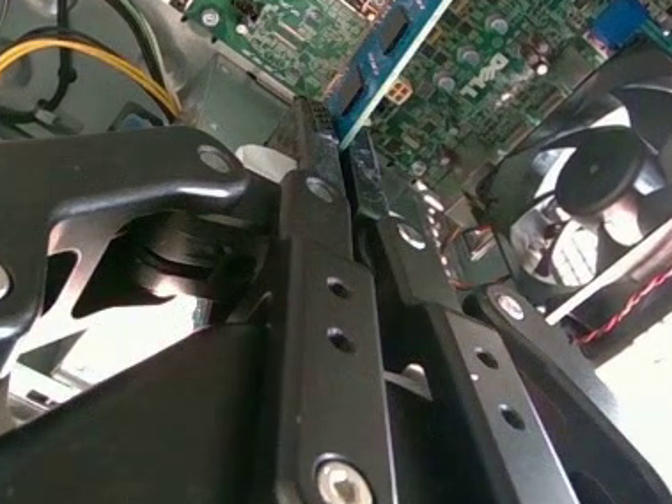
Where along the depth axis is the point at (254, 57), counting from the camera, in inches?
13.0 in.
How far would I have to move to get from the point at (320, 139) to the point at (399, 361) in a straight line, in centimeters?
6.3 cm.
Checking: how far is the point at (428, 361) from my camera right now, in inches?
3.9 in.
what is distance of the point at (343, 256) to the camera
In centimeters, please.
11.0 cm.
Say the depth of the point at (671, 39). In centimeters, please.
31.2 cm.
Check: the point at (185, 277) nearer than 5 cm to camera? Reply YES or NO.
NO.
